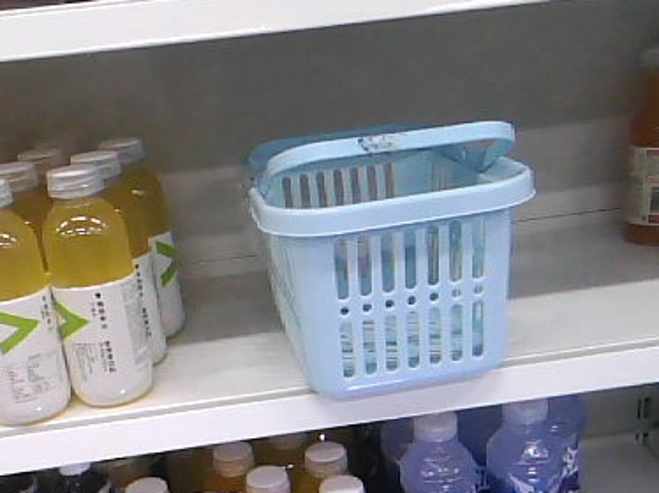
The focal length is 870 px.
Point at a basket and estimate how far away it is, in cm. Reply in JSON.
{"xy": [393, 257], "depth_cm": 60.6}
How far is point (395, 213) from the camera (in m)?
0.579
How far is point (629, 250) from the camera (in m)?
0.909
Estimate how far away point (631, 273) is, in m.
0.846
